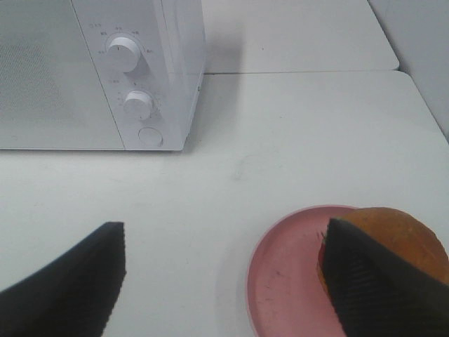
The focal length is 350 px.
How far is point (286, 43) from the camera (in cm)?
78.1
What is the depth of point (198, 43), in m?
0.638
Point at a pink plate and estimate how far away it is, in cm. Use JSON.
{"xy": [289, 305], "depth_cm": 37.9}
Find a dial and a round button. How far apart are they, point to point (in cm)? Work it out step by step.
Dial: at (139, 103), depth ≈ 46.2 cm
Round button: at (123, 54), depth ≈ 41.2 cm
Offset across the image ≈ 5.0 cm
Depth offset = 46.2 - 41.2 = 5.0 cm
Total distance = sqrt(offset across the image^2 + depth offset^2) = sqrt(5.0^2 + 5.0^2) = 7.1 cm
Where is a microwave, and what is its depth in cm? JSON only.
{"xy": [100, 74], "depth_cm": 45.5}
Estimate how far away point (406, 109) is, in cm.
59.9
